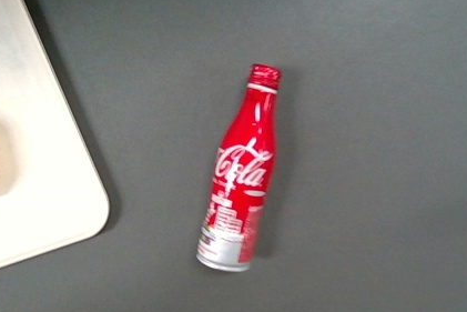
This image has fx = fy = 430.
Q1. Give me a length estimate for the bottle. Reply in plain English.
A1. Along its longest axis, the bottle measures 7.3in.

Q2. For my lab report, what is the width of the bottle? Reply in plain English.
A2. Side to side, the width of the bottle is about 1.9in.

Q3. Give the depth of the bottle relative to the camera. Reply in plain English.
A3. Relative to the camera, the bottle sits at a depth of 14.6in.

